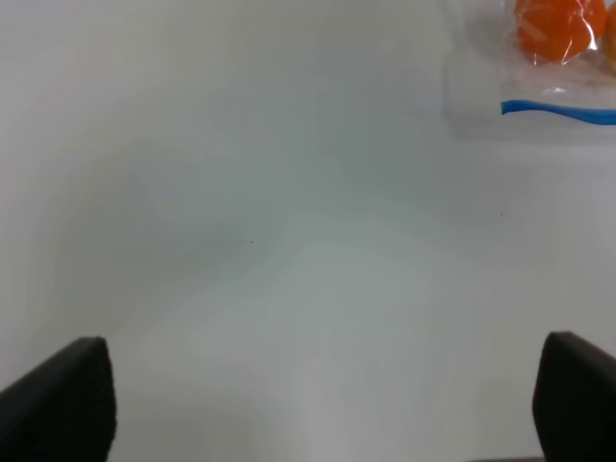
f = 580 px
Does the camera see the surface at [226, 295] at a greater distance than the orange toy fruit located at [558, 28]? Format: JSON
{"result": false}
